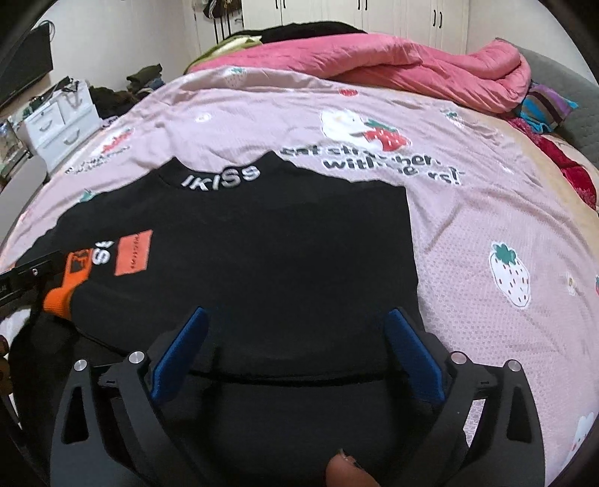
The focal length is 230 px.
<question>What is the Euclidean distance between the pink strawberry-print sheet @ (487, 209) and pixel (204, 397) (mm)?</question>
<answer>328 millimeters</answer>
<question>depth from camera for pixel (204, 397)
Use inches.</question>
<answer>4.3 inches</answer>
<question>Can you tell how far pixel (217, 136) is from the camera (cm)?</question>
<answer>32.1 centimeters</answer>
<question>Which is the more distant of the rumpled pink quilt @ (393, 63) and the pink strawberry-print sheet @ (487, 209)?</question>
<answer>the rumpled pink quilt</answer>
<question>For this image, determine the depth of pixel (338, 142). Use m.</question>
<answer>0.296 meters</answer>
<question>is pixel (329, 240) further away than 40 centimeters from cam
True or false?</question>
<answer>false</answer>
